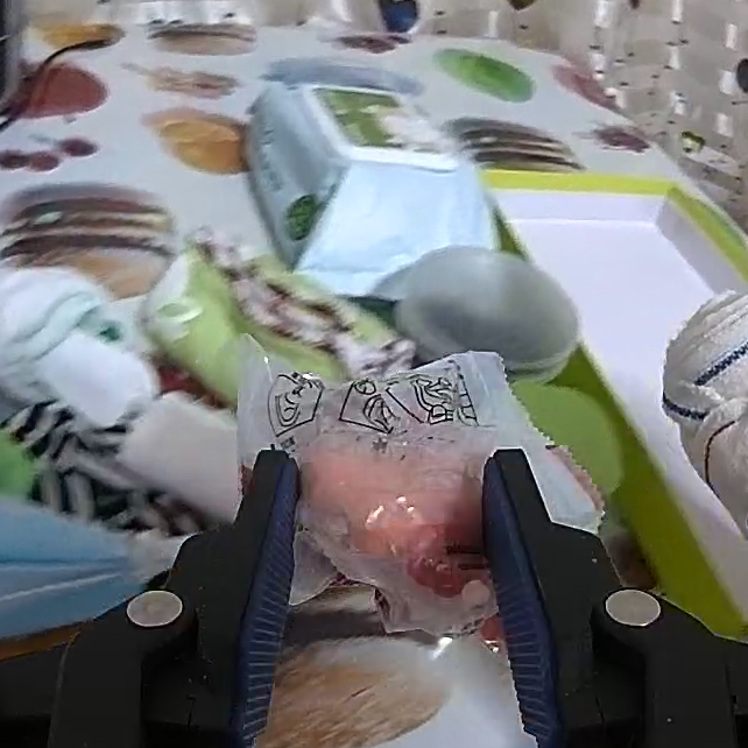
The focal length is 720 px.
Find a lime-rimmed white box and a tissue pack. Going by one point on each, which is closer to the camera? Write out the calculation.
Lime-rimmed white box: pixel (635, 248), depth ≈ 43.4 cm
Tissue pack: pixel (358, 181), depth ≈ 30.9 cm
Depths: 30.9 < 43.4
Closer to the camera: tissue pack
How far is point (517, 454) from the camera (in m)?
0.11
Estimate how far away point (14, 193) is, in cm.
35.6
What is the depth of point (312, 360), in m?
0.25
